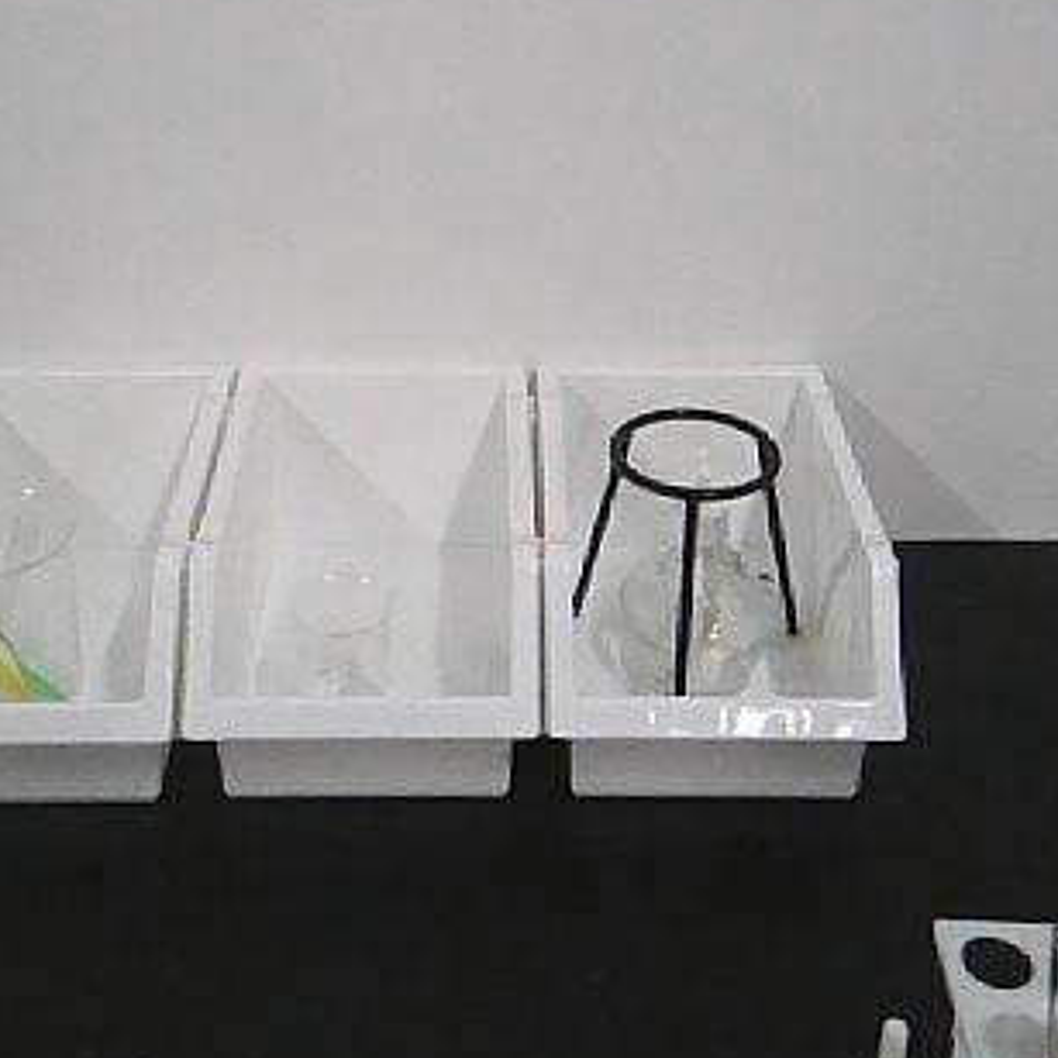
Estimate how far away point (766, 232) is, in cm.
88.4
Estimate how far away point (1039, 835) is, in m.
0.748
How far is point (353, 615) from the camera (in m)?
0.883
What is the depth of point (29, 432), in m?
0.914
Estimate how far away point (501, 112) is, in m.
0.860
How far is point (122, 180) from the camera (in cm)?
87.0
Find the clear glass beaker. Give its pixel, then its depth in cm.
(8, 539), 92.5 cm
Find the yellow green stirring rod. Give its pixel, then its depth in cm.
(1, 663), 83.7 cm
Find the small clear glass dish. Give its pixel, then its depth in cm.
(336, 622), 87.4 cm
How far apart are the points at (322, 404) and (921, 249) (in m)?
0.328
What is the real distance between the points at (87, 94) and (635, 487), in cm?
35.5
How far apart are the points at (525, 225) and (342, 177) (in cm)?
9.8
